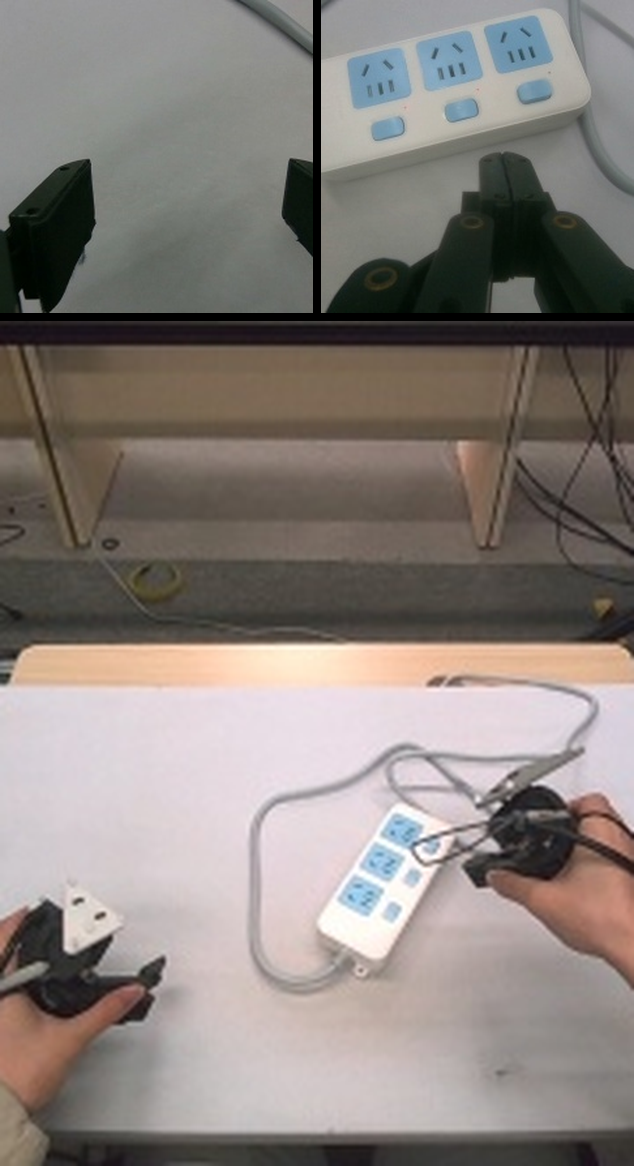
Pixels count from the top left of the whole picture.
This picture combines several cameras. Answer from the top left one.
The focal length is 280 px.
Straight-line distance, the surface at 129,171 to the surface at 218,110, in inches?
Just about 2.5 inches.
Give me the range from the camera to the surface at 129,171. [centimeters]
Depth: 16.4 centimeters.
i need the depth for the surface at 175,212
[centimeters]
Looks like 14.7 centimeters.
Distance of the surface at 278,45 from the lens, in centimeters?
Around 18.8 centimeters.
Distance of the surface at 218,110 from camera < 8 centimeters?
no
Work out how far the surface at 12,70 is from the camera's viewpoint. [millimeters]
Approximately 211 millimeters.
